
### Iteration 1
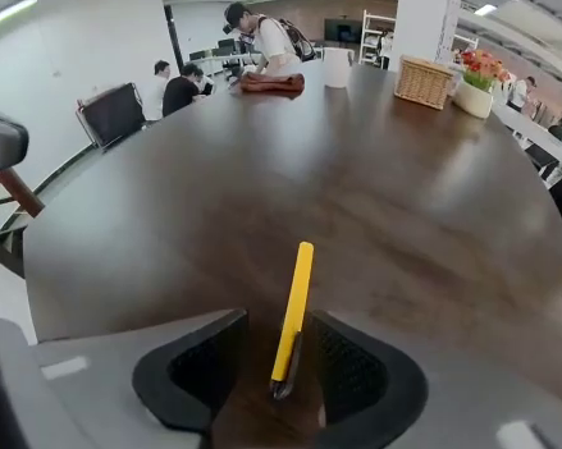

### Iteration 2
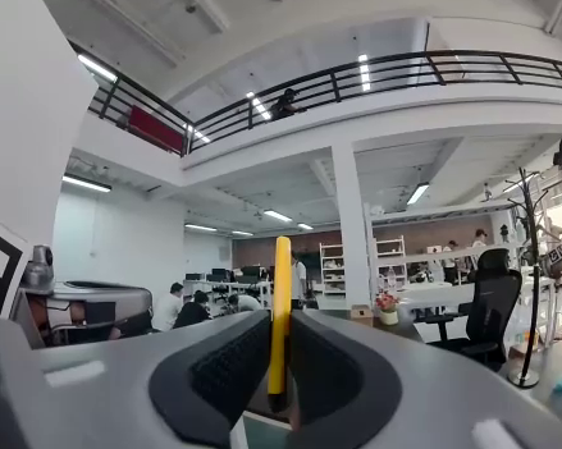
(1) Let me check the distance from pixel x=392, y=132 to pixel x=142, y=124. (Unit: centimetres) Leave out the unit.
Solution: 324.1
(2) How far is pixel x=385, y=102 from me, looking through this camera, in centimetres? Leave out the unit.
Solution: 150.5
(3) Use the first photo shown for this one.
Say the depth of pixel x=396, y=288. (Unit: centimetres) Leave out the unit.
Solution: 12.2
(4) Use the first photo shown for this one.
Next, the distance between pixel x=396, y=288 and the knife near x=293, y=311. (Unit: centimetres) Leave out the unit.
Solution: 7.5
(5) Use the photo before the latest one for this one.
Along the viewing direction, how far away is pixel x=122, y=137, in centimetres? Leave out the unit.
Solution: 208.9
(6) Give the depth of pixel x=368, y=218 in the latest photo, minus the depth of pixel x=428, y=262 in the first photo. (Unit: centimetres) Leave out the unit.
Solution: 149.5
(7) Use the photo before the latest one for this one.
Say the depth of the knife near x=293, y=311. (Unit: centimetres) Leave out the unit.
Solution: 11.0
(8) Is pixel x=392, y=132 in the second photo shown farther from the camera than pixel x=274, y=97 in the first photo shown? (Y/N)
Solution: Y
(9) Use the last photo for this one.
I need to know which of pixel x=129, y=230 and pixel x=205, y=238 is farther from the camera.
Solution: pixel x=205, y=238
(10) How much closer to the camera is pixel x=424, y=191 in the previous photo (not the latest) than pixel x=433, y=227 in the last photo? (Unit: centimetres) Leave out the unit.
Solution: 430.9
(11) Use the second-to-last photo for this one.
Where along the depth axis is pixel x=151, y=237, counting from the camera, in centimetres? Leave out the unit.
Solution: 16.0
